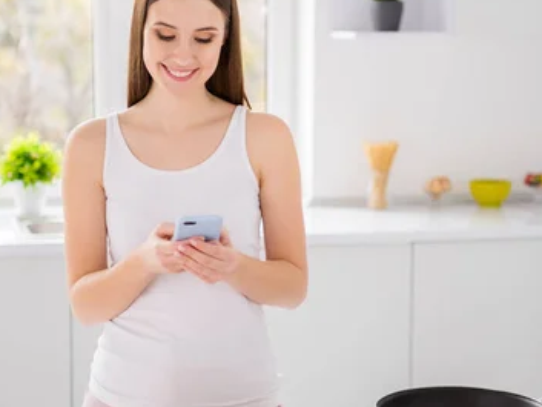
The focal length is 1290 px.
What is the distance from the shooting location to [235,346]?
2139 millimetres

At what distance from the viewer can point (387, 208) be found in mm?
4051

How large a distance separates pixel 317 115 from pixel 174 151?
1888 millimetres

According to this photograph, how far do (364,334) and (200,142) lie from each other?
1.46 m

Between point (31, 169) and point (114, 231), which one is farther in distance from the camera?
point (31, 169)

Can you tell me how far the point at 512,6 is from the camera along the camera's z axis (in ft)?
12.9

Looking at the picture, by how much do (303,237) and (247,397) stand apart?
285 mm

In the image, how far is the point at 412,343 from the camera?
141 inches

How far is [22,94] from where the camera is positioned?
3995 mm

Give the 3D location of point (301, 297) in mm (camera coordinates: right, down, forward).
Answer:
(53, 161, 2206)

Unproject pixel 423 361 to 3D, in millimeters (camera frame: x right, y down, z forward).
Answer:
(426, 443, 3604)

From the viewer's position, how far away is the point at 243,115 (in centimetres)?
223

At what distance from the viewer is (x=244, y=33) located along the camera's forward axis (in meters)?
4.15

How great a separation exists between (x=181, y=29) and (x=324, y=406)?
1736 mm

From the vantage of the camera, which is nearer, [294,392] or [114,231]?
[114,231]

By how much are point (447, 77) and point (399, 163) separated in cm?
32

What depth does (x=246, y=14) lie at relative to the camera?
163 inches

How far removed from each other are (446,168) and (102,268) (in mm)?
2214

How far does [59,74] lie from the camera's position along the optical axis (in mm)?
4023

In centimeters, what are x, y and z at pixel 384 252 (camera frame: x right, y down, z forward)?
(31, 13, 353)

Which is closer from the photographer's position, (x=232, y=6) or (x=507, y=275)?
(x=232, y=6)
